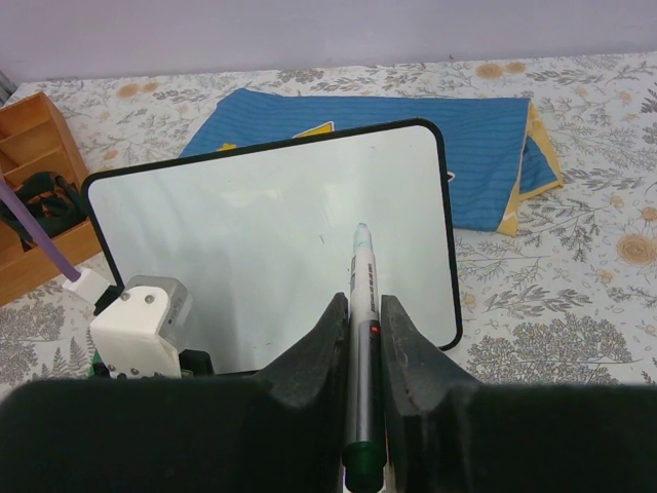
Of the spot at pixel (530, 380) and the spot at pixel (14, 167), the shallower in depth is the spot at pixel (530, 380).
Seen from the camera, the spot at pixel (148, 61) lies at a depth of 80.3 centimetres.
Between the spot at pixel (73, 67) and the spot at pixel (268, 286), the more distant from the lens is the spot at pixel (73, 67).
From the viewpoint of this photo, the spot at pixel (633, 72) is 60.2 centimetres away.
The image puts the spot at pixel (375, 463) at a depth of 8.5 centimetres.
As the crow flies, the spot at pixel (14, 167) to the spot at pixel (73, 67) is 24.8 centimetres.
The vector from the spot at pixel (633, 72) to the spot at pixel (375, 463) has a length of 73.7 centimetres.
